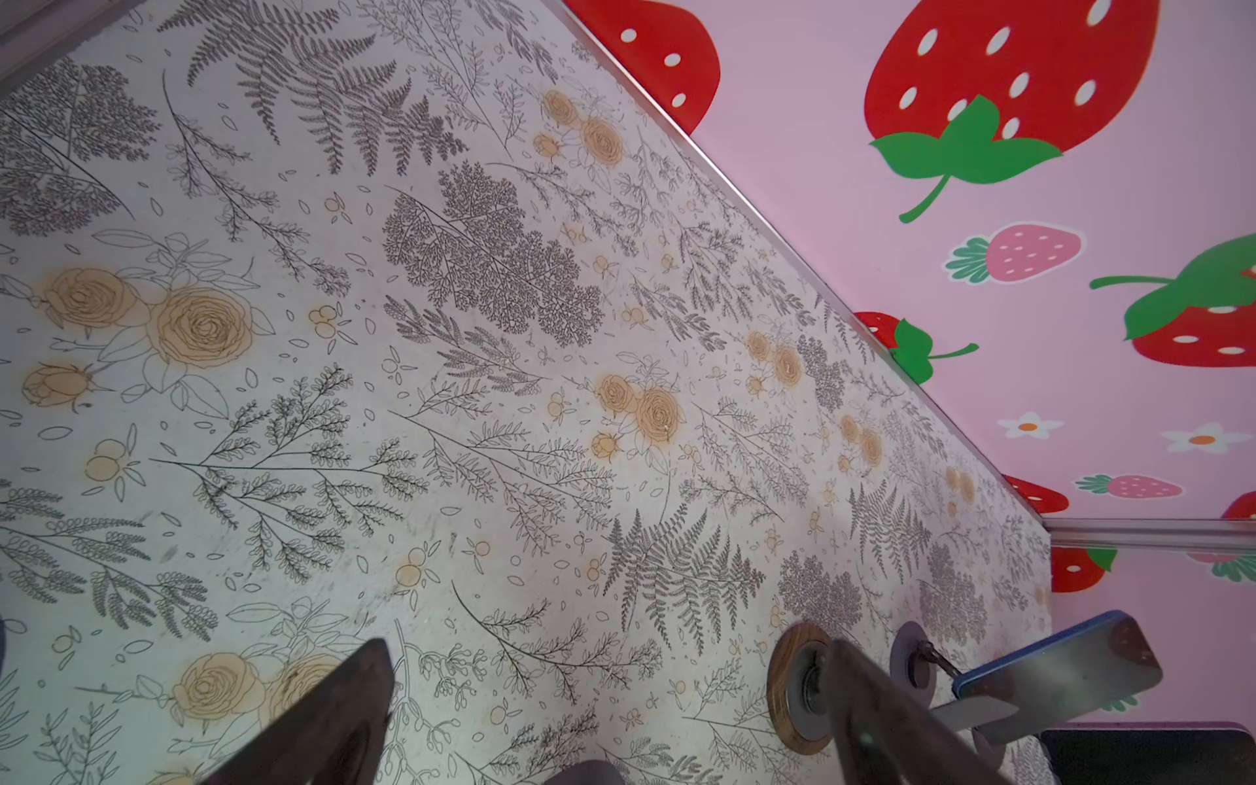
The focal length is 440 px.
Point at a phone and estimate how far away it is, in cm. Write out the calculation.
Pixel: (1088, 666)
Edge pixels: (1040, 641), (1073, 718)
Size in pixels = √((1073 − 1040)² + (718 − 641)²) = 84 px
Real size ≈ 7.3 cm
Depth = focal length × real size / size in pixels = 440 × 7.3 / 84 = 38.2 cm
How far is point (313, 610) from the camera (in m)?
0.225
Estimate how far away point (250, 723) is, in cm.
20.6
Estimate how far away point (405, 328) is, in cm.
27.0
